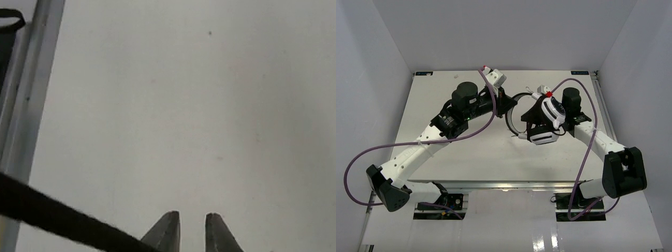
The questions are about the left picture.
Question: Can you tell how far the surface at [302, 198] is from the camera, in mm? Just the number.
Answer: 382

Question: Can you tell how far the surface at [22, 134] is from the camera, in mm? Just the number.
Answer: 517

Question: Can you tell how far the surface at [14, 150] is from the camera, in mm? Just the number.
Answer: 501

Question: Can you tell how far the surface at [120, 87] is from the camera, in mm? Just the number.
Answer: 524

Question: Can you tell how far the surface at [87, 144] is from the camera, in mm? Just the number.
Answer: 475

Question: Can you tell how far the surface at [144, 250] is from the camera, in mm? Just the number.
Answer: 83

